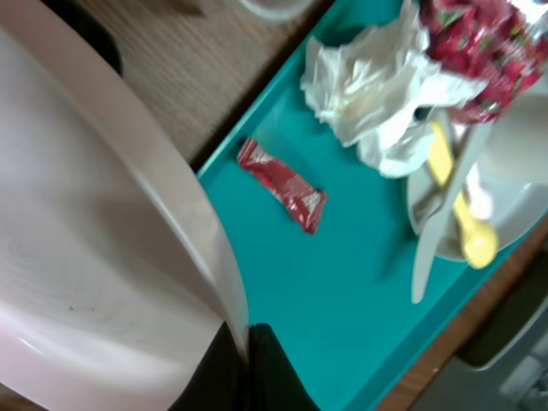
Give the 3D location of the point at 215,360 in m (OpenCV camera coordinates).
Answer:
(-0.011, 0.029, 0.070)

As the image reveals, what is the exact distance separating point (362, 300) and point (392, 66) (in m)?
0.218

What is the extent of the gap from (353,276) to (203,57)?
21.9 cm

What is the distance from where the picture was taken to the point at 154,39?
0.213 metres

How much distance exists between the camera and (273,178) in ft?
0.836

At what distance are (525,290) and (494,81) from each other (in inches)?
10.74

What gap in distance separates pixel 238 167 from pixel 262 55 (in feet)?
0.246

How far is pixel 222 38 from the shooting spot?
22.8cm

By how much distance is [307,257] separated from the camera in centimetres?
30.7

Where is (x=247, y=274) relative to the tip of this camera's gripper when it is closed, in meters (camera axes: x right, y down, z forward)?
(-0.013, 0.020, 0.196)

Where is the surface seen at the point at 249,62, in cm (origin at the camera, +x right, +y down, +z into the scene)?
(-1.6, -9.3, 23.9)

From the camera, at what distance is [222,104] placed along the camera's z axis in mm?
242

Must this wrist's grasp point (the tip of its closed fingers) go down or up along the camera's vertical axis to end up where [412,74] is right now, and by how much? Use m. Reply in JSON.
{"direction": "up", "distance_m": 0.104}

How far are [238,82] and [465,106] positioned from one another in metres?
0.154

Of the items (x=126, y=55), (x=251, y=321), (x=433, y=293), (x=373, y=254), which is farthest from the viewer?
(x=433, y=293)

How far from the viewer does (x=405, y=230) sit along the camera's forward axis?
0.338m

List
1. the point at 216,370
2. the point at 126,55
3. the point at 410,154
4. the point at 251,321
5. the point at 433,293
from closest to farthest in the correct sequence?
1. the point at 216,370
2. the point at 126,55
3. the point at 410,154
4. the point at 251,321
5. the point at 433,293

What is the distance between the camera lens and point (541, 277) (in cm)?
41.5

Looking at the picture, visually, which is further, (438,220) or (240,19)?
(438,220)

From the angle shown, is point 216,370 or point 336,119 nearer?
point 216,370

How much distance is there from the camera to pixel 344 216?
1.009 ft

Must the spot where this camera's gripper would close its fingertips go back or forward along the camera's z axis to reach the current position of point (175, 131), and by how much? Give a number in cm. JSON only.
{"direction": "forward", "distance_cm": 14.1}

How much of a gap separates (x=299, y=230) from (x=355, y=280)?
8.2cm

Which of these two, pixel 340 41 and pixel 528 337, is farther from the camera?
pixel 528 337

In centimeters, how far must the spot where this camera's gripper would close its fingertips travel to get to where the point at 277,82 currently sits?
18.0

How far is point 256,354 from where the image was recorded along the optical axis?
7.4 centimetres

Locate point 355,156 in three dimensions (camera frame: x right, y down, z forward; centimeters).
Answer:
(6.2, -3.7, 29.2)
